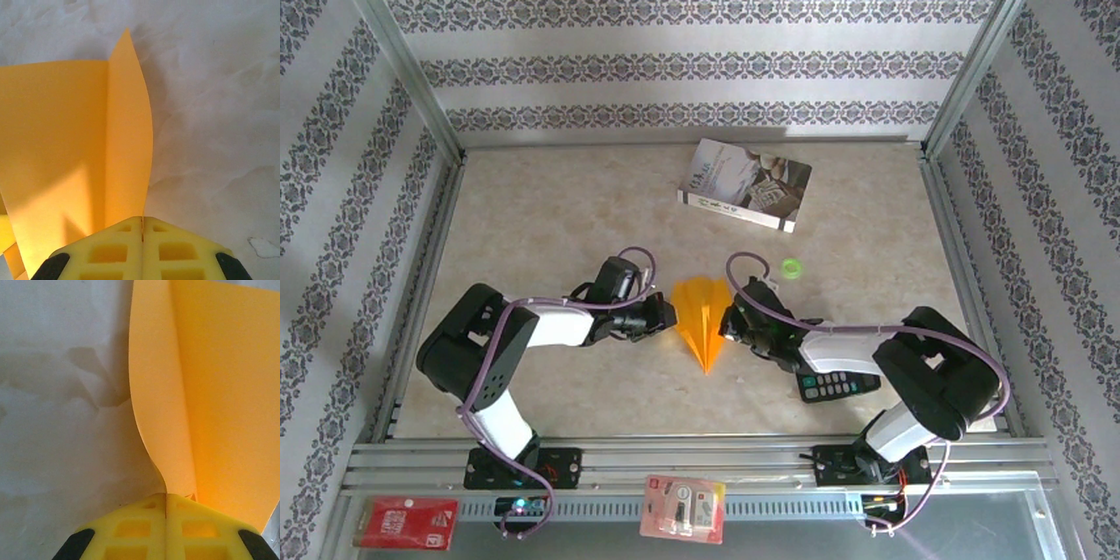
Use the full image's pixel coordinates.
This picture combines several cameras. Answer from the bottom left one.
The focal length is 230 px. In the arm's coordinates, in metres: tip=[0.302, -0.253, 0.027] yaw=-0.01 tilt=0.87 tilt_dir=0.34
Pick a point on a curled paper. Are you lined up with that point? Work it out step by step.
Curled paper: pixel (244, 397)
Spot straight below the gripper: (145, 495)
Error right in the picture ≈ 0.033 m
Error up in the picture ≈ 0.043 m
Picture right, in the arm's axes = (cos(yaw), sin(yaw)) = (cos(-0.01), sin(-0.01)) = (1.000, -0.010)
Picture up, in the arm's axes = (-sin(yaw), cos(yaw)) = (0.010, 1.000)
Move = error right × picture right + error up × picture up = 0.033 × (1.000, -0.010) + 0.043 × (0.010, 1.000) = (0.033, 0.043) m
New position = tip + move = (0.302, -0.253) + (0.033, 0.043) = (0.335, -0.210) m
Distance to move = √(0.033² + 0.043²) = 0.054 m
Lined up (within 0.02 m)? 0.054 ≥ 0.02, so no
